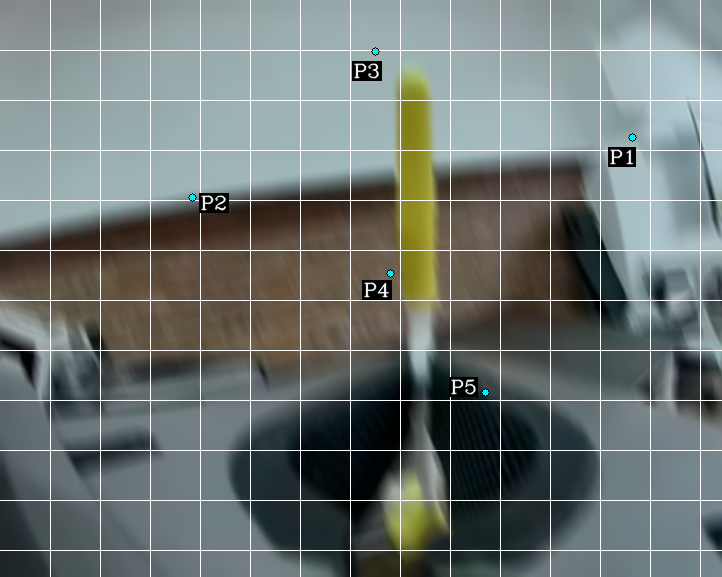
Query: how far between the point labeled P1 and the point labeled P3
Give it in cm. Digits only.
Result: 156.4
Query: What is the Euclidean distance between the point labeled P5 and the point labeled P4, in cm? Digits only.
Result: 112.9
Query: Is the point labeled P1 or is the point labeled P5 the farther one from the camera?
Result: point labeled P1
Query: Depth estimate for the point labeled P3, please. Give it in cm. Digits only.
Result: 93.1
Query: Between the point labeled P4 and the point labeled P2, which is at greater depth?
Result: point labeled P4
